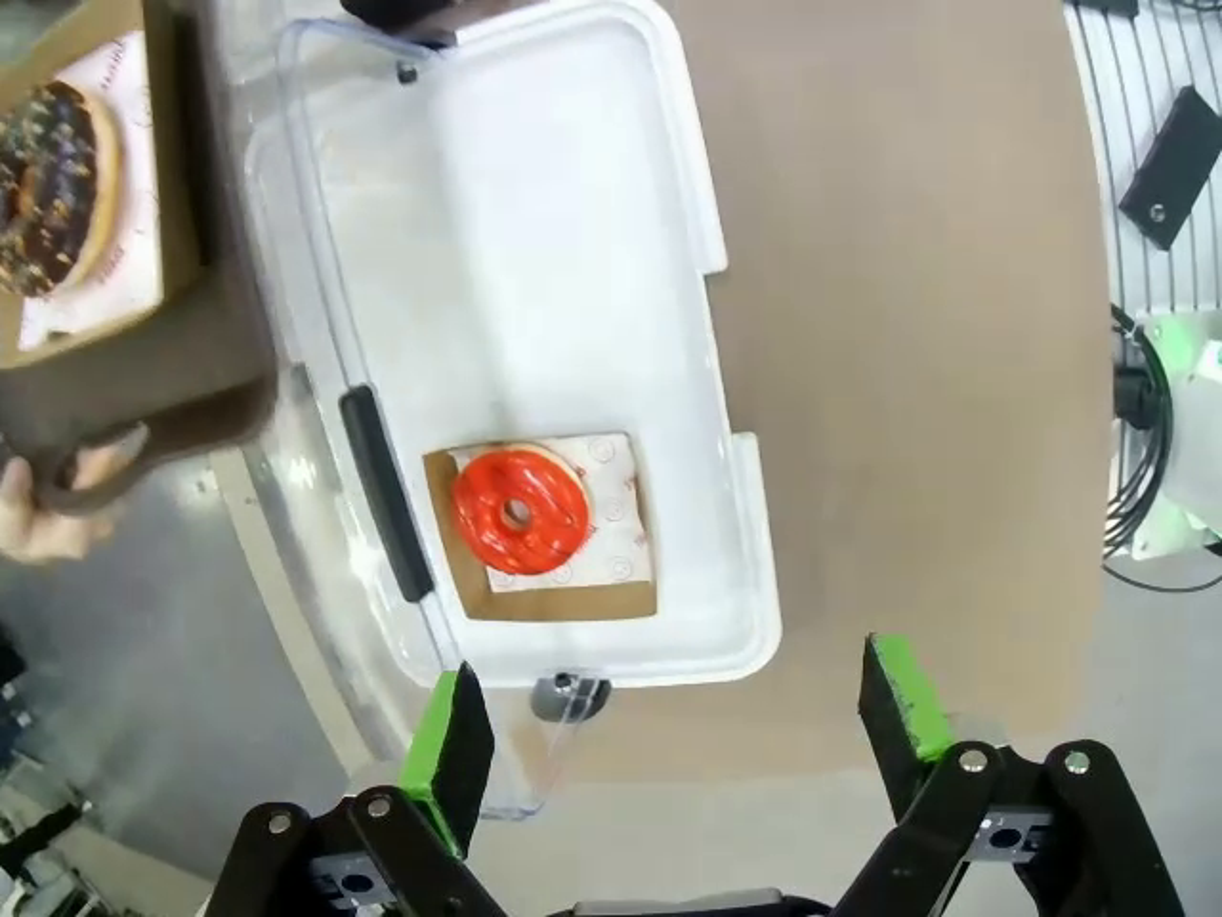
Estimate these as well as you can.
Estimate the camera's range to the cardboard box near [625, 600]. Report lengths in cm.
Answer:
Around 45.2 cm.
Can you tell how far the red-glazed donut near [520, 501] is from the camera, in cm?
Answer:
I'd estimate 42.4 cm.
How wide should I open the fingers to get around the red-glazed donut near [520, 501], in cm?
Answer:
8.4 cm or so.
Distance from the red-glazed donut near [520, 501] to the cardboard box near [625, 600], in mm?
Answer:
Close to 98 mm.
